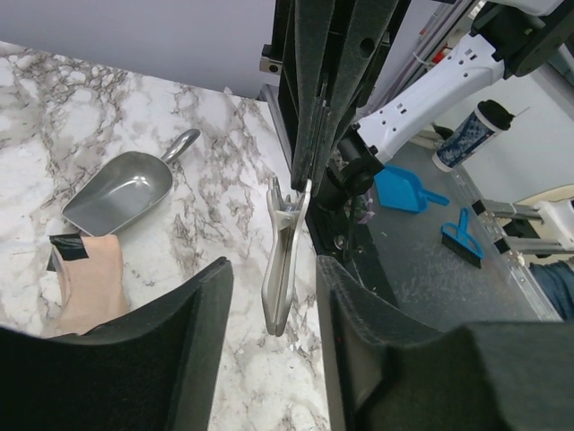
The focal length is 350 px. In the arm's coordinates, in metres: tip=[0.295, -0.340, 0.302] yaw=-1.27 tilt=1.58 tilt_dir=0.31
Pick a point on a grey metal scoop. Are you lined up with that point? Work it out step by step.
Grey metal scoop: pixel (136, 179)
Going straight down, the gripper lands at: (271, 266)
Gap right in the image ≈ -0.100 m
Gap up in the image ≈ 0.270 m
Image right, in the arm's axes = (cos(yaw), sin(yaw)) = (cos(-1.27), sin(-1.27)) = (0.296, -0.955)
Image up, in the arm's axes = (-sin(yaw), cos(yaw)) = (0.955, 0.296)
Move = gap right × image right + gap up × image up = -0.100 × (0.296, -0.955) + 0.270 × (0.955, 0.296) = (0.228, 0.175) m
Target = tip + move = (0.295, -0.340) + (0.228, 0.175) = (0.523, -0.165) m
Length of the move = √(0.228² + 0.175²) = 0.287 m
Lined up (within 0.02 m)? 0.287 ≥ 0.02, so no
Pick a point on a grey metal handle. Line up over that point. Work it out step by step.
Grey metal handle: pixel (184, 141)
Going straight down, the gripper lands at: (271, 266)
Gap right in the image ≈ -0.054 m
Gap up in the image ≈ 0.338 m
Image right, in the arm's axes = (cos(yaw), sin(yaw)) = (cos(-1.27), sin(-1.27)) = (0.296, -0.955)
Image up, in the arm's axes = (-sin(yaw), cos(yaw)) = (0.955, 0.296)
Move = gap right × image right + gap up × image up = -0.054 × (0.296, -0.955) + 0.338 × (0.955, 0.296) = (0.307, 0.152) m
Target = tip + move = (0.295, -0.340) + (0.307, 0.152) = (0.602, -0.188) m
Length of the move = √(0.307² + 0.152²) = 0.343 m
Lined up to begin with (within 0.02 m)? 0.343 ≥ 0.02, so no
